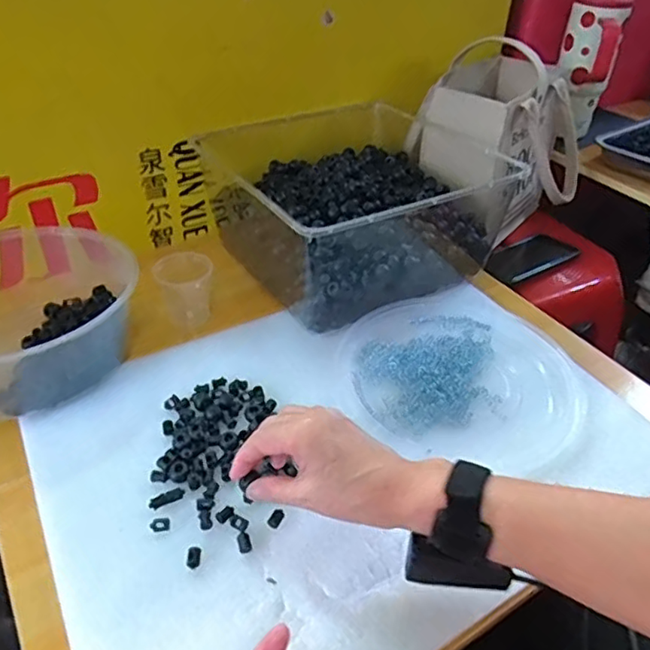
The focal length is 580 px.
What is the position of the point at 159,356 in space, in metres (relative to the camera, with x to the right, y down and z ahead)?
(-0.179, 0.034, 0.628)

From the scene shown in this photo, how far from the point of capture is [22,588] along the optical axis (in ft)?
1.45

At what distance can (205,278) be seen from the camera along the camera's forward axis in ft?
2.26

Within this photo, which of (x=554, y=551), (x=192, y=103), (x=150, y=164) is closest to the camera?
(x=554, y=551)

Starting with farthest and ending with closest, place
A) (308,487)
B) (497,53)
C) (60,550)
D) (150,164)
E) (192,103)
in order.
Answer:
(497,53)
(192,103)
(150,164)
(60,550)
(308,487)

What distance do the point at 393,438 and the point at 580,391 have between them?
0.701ft

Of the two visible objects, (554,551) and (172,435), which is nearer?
(554,551)

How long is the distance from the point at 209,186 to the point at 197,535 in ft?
1.60

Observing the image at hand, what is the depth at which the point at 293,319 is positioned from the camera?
685 mm

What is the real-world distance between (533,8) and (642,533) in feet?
2.95

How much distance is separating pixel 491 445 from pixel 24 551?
16.18 inches

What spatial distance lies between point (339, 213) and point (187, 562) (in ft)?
1.34

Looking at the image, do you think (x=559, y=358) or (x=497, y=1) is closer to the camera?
(x=559, y=358)

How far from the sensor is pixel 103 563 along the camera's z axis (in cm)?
44.9

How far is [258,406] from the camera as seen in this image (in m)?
0.57

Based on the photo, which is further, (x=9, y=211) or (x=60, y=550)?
(x=9, y=211)

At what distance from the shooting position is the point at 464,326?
0.68 meters

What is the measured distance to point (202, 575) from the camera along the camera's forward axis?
1.467 feet

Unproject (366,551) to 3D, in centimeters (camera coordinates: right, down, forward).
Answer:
(3.4, 18.3, 47.2)

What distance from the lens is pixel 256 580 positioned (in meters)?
0.45

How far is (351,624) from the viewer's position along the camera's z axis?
16.82 inches

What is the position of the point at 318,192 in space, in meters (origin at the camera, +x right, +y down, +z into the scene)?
(-0.008, -0.164, 0.720)
